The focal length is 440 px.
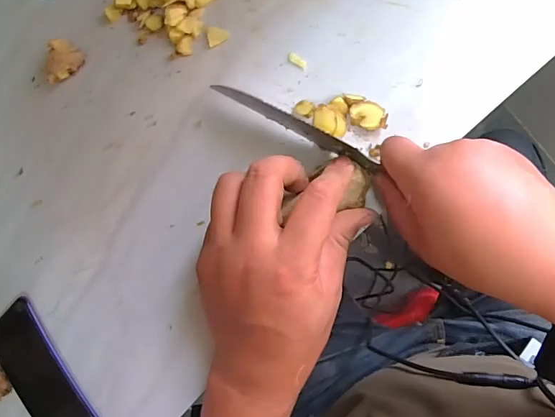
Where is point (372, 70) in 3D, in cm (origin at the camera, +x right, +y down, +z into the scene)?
(6.5, -10.2, 30.8)

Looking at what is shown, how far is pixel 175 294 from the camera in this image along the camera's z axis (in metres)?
0.324

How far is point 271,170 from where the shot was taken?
248 millimetres

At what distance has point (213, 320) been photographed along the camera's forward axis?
270 millimetres

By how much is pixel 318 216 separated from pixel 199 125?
136 millimetres

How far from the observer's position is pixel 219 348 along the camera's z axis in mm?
270

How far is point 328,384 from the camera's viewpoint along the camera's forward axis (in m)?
0.483

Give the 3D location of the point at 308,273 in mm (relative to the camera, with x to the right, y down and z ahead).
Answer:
(17, 35, 239)

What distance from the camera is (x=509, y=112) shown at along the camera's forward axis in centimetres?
98.0

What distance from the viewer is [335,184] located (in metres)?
0.255

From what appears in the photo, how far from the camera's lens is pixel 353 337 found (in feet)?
1.708

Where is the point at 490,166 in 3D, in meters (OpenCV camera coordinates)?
(0.116, -0.026, 0.223)

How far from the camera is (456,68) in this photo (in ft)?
0.987
